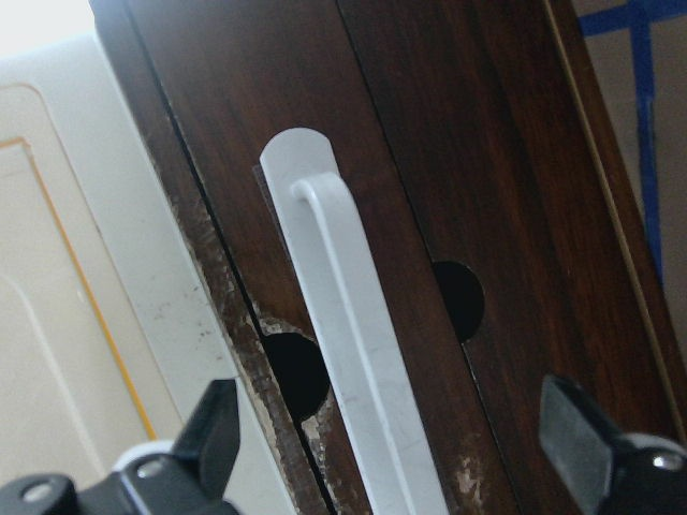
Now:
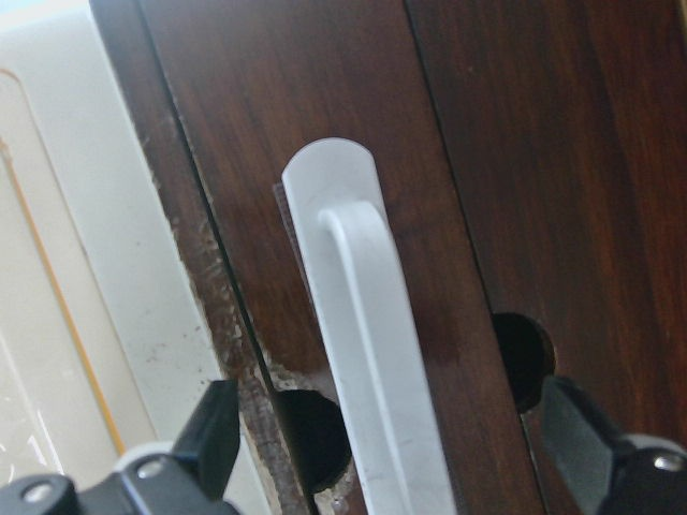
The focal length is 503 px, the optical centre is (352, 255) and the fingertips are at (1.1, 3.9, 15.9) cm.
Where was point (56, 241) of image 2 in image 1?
[73, 221]
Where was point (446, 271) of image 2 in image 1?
[393, 230]
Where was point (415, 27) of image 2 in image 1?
[354, 42]
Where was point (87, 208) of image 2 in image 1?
[99, 193]
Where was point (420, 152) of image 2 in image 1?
[365, 137]
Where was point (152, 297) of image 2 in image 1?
[157, 265]
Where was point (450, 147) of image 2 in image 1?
[388, 133]
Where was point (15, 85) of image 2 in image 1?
[35, 95]
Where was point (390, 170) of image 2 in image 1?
[343, 151]
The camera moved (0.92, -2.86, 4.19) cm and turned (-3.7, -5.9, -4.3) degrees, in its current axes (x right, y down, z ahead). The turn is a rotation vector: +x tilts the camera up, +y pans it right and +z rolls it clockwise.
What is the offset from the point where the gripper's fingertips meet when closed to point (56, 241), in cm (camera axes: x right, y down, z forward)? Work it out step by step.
Match in image 1: (73, 221)
Lens distortion: small
Without the rotation = (73, 221) rotated by (3.7, 5.9, 4.3) degrees = (140, 173)
Parallax in x = 140 − 56 = 84 px
Pixels from centre = 140 − 352 = -212 px
Depth = (focal length × move right − pixels from centre × move ahead) ÷ parallax = (503 × 0.92 − (-212) × 4.19) ÷ 84 = (462.76 − (-888.28)) ÷ 84 = 1351.04 ÷ 84 = 16.1 cm
Right of the camera = (x − centre x) × depth ÷ focal length = (56 − 352) × 16.1 ÷ 503 = -9.5 cm
Down from the camera = (y − centre y) × depth ÷ focal length = (241 − 255) × 16.1 ÷ 503 = -0.4 cm
Offset = (right, down, depth) − fingertips = (-9.5, -0.4, 16.1) − (1.1, 3.9, 15.9) = (-10.6, -4.3, 0.2) cm
Between the fingers? no
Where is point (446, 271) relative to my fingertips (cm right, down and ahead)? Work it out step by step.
Match in image 1: (393, 230)
Lens distortion: small
Without the rotation = (393, 230) rotated by (3.7, 5.9, 4.3) degrees = (449, 202)
Parallax in y = 202 − 271 = -69 px
Pixels from centre = 202 − 255 = -53 px
Depth = (focal length × move down − pixels from centre × move ahead) ÷ parallax = (503 × (-2.86) − (-53) × 4.19) ÷ (-69) = (-1438.58 − (-222.07)) ÷ (-69) = -1216.51 ÷ (-69) = 17.6 cm
Right of the camera = (x − centre x) × depth ÷ focal length = (446 − 352) × 17.6 ÷ 503 = 3.3 cm
Down from the camera = (y − centre y) × depth ÷ focal length = (271 − 255) × 17.6 ÷ 503 = 0.6 cm
Offset = (right, down, depth) − fingertips = (3.3, 0.6, 17.6) − (1.1, 3.9, 15.9) = (2.2, -3.3, 1.7) cm
Between the fingers? no
